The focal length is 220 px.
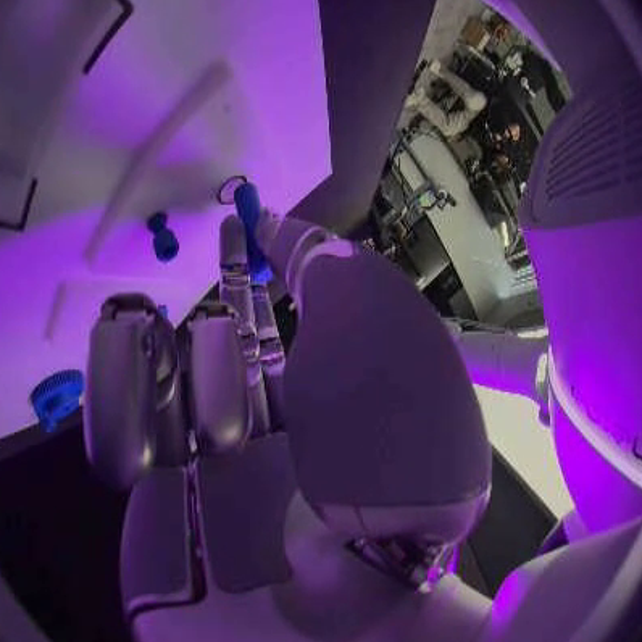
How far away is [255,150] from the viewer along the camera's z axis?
11.3 centimetres

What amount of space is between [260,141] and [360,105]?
0.324 ft

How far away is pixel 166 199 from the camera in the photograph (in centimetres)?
8.8

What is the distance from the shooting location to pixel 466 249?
2.406 metres

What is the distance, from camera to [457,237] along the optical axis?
2.385m

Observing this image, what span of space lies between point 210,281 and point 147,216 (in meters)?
0.131

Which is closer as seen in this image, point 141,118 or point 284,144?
point 141,118

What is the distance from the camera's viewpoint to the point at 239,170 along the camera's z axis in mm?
116

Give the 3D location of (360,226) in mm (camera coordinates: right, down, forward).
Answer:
(111, -208, 570)

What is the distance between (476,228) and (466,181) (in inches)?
19.93

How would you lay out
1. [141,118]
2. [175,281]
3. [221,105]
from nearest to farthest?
[141,118] → [221,105] → [175,281]

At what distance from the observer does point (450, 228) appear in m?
2.365

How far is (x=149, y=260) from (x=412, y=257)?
142.8cm

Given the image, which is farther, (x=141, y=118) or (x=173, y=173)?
(x=173, y=173)

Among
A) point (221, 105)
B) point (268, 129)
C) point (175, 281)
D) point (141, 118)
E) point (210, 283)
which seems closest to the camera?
point (141, 118)

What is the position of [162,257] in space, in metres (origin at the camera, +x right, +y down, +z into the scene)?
(-0.081, -0.025, 0.090)

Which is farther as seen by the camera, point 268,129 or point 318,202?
point 318,202

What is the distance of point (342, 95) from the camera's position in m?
0.124

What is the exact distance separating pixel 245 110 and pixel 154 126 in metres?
0.048

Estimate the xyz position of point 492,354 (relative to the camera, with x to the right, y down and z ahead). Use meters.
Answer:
(0.336, 0.056, 0.348)

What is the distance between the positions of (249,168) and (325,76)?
0.226 ft

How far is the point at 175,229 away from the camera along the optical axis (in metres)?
0.110

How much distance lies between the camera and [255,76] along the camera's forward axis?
7.3 centimetres
